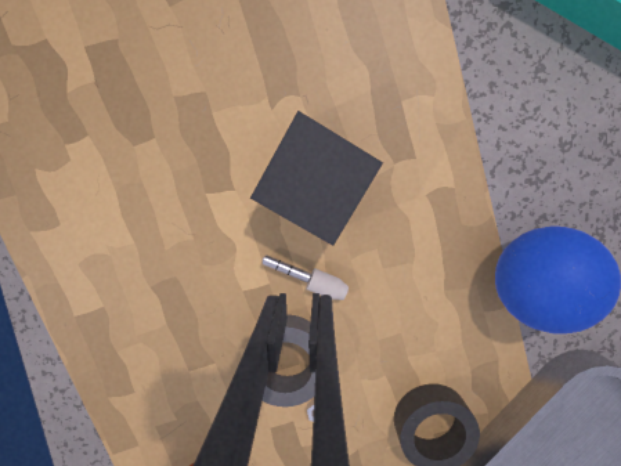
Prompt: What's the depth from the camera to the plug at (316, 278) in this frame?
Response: 21.3 cm

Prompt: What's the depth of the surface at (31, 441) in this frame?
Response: 117.8 cm

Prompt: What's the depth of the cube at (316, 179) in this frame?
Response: 17.2 cm

